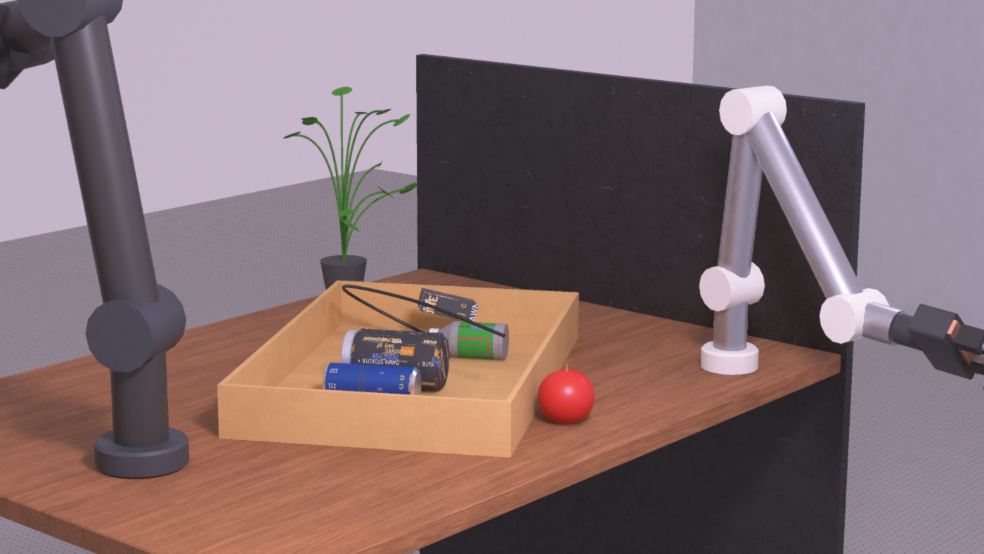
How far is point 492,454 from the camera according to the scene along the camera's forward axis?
99.01 inches

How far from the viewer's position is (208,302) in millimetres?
6651

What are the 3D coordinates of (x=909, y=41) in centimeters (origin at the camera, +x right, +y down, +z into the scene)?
(136.7, -77.3, 628.2)

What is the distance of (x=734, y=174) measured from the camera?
2.809 metres

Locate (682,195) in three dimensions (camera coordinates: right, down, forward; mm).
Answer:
(311, -133, 3133)

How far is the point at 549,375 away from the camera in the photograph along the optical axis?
2643 mm

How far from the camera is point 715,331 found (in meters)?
2.888

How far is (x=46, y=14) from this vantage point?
7.600 feet

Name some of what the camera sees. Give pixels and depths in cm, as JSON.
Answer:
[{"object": "jar", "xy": [400, 352], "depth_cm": 275.1}, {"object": "box", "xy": [448, 304], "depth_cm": 295.2}]

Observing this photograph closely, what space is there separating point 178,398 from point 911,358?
12.074 feet

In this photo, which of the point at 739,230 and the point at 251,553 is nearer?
the point at 251,553

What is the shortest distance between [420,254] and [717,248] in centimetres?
66.1

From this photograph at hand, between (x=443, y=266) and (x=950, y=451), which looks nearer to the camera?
(x=443, y=266)

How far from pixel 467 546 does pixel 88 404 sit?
3.505 ft

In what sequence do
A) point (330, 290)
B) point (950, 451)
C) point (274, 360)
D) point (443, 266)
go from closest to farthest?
1. point (274, 360)
2. point (330, 290)
3. point (443, 266)
4. point (950, 451)

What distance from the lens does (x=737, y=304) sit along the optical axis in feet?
9.388

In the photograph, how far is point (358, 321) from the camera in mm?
3140

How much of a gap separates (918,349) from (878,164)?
4.041 meters
